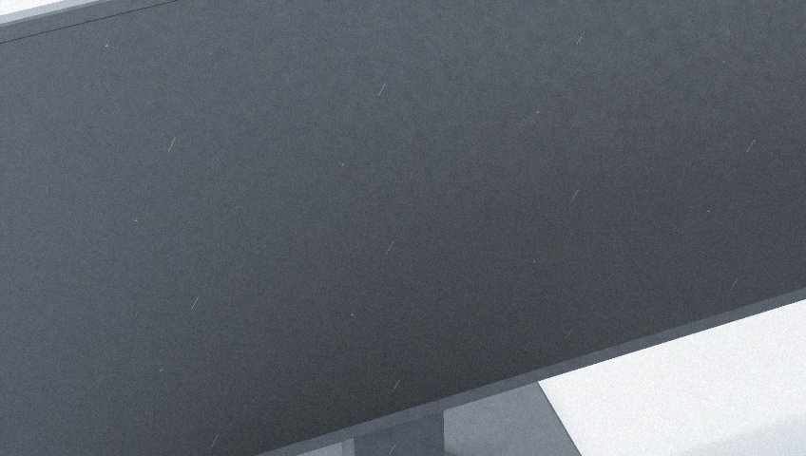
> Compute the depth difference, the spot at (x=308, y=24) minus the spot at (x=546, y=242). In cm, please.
about -15.3 centimeters
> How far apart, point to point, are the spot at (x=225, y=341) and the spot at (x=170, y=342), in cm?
about 3.0 centimeters
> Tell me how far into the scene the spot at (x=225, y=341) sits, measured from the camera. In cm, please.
about 100.1 centimeters
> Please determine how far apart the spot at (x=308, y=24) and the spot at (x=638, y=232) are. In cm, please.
about 26.3 centimeters
